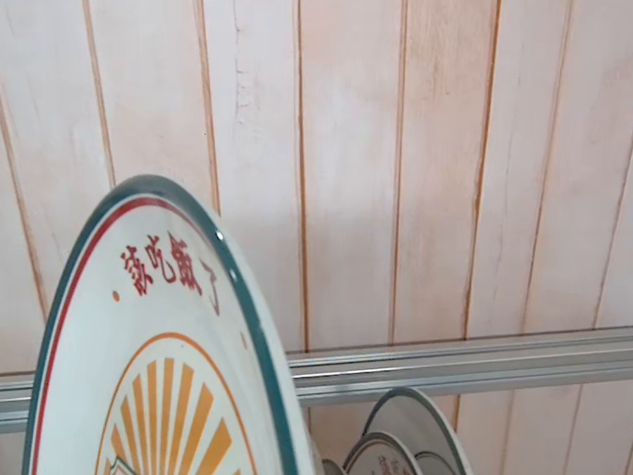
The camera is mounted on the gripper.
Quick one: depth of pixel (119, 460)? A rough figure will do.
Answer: Roughly 182 mm from the viewpoint.
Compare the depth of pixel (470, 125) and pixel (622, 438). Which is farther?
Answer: Pixel (622, 438) sits farther back.
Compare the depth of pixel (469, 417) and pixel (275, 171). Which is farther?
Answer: pixel (469, 417)
